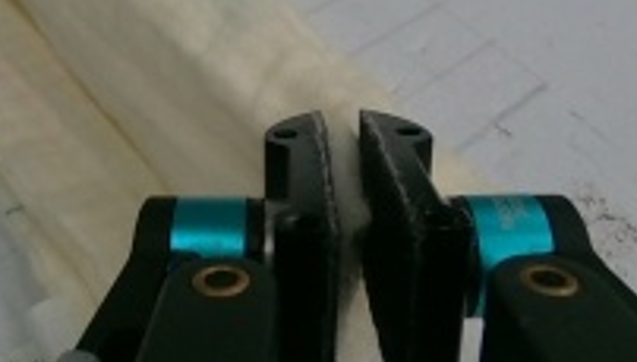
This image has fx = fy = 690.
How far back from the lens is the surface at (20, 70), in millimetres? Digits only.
152
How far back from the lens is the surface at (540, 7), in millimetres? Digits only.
212
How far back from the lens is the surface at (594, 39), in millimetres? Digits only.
207
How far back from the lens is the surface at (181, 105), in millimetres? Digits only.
118
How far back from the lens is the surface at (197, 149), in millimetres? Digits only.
120
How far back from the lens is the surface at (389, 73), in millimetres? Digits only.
185
